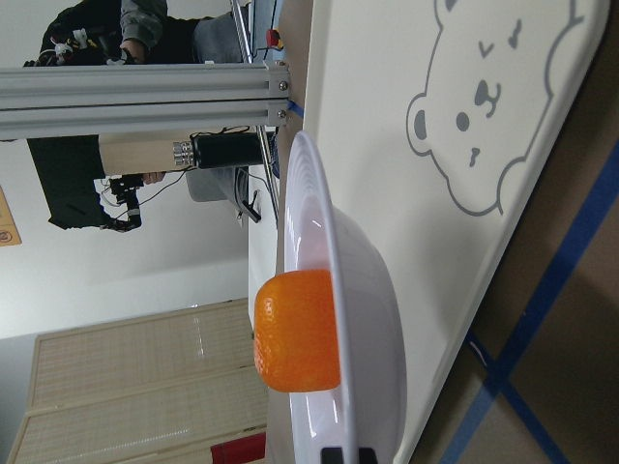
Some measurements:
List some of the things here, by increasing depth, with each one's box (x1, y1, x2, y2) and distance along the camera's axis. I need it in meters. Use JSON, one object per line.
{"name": "orange fruit", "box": [254, 270, 339, 392], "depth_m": 0.188}
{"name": "white cutting board", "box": [304, 0, 608, 462], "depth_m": 0.248}
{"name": "aluminum extrusion beam", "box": [0, 64, 289, 139], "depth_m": 0.428}

